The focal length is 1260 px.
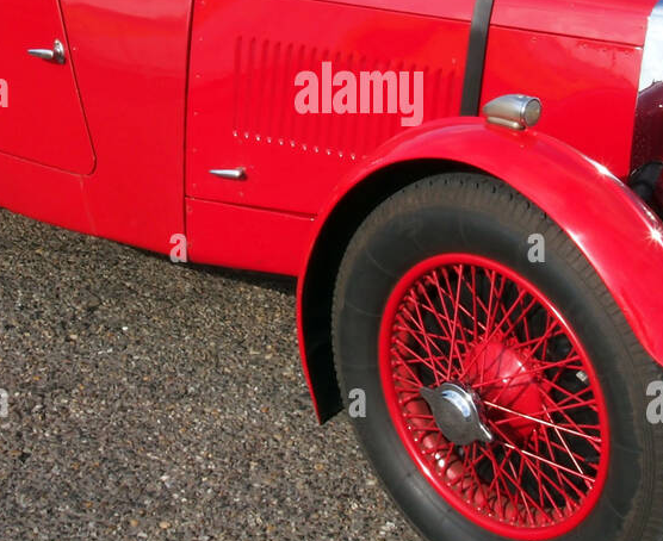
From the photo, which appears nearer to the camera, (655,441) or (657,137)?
(655,441)

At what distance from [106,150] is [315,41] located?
0.74 metres

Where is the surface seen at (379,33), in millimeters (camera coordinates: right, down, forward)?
(115, -563, 2952)

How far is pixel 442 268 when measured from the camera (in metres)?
2.60

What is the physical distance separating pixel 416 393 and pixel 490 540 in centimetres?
34

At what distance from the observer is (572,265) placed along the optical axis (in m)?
2.34

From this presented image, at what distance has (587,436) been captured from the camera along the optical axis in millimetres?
2472

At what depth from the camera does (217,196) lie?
330 centimetres

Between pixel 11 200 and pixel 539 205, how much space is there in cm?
195

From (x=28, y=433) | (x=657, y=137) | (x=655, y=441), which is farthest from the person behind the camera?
(x=28, y=433)

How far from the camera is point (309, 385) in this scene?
2880mm

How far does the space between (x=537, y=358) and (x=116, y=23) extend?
1.48 metres

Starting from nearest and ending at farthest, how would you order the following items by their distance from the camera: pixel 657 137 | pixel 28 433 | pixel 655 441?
pixel 655 441 < pixel 657 137 < pixel 28 433

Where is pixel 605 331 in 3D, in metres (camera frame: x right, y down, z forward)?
(0.50, 0.11, 2.32)

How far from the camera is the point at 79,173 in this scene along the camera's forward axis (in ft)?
11.6

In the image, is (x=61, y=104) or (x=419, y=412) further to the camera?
(x=61, y=104)

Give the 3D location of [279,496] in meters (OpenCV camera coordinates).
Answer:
(-0.12, 0.52, 2.98)

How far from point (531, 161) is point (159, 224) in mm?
1318

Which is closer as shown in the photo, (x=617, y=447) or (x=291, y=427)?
(x=617, y=447)

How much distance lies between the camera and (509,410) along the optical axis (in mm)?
2593

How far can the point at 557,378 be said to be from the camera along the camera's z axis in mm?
2557

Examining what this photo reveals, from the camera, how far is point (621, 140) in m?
2.72

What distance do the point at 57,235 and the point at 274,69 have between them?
144 centimetres
